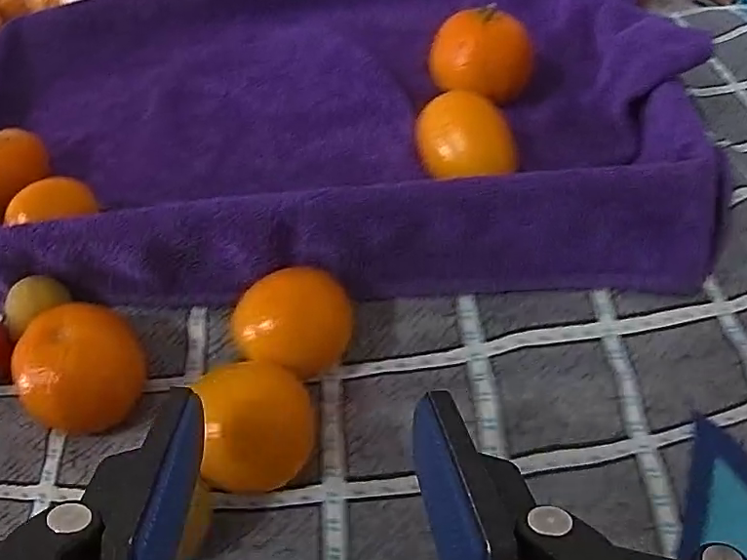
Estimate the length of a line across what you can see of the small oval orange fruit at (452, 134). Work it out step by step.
Real size ≈ 3.2 cm
Edges: (415, 137), (509, 130)
Apparent size = √((509 − 415)² + (137 − 130)²) = 94 px
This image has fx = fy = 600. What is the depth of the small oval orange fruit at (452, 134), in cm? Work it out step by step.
Depth = focal length × real size / apparent size = 600 × 3.2 / 94 = 20.4 cm
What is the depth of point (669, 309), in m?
0.160
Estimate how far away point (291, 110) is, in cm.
25.5
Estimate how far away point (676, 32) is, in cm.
18.4
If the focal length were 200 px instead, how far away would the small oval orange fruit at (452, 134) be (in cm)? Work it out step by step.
Depth = focal length × real size / apparent size = 200 × 3.2 / 94 = 6.8 cm
